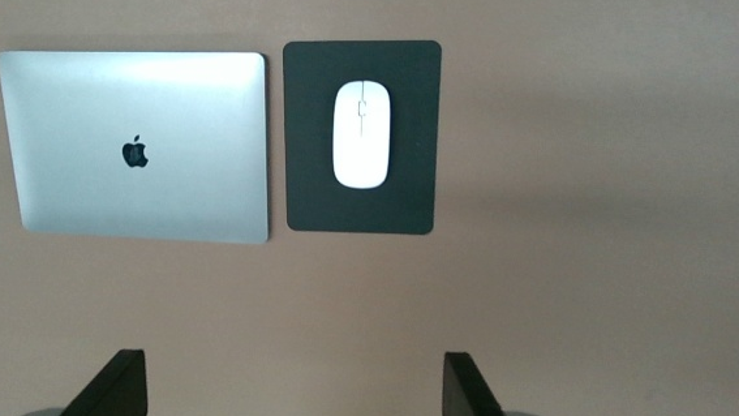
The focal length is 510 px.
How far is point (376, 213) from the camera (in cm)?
56.3
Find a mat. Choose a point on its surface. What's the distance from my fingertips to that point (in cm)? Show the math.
Where the fingertips would meet: at (294, 377), depth: about 16.4 cm
Mat: at (308, 149), depth: about 55.2 cm
Ahead = object depth - fingertip depth = 55.2 - 16.4 = 38.8 cm
Right of the fingertips: about -0.9 cm
Down from the fingertips: about -10.3 cm
Distance = sqrt(ahead^2 + right^2 + down^2) = sqrt(38.8^2 + (-0.9)^2 + (-10.3)^2) = 40.2 cm
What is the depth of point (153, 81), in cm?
54.7
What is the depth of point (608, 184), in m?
0.53
